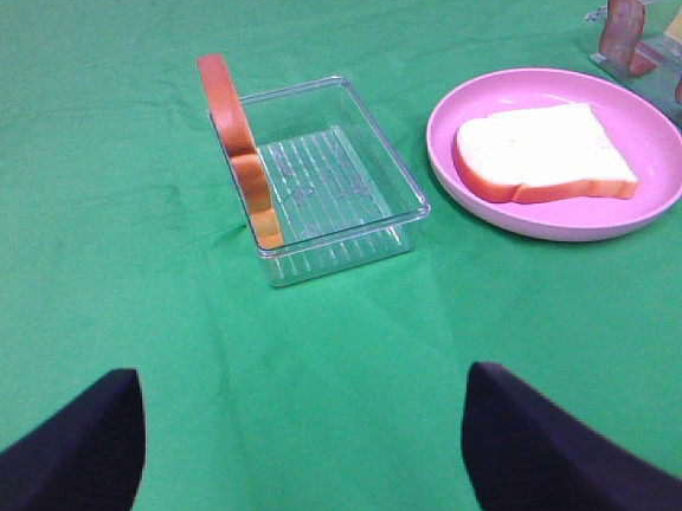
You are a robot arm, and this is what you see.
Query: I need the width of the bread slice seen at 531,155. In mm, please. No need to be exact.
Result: approx. 133 mm
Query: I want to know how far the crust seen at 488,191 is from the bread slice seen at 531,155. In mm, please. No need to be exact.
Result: approx. 53 mm
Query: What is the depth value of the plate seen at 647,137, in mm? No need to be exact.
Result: approx. 516 mm
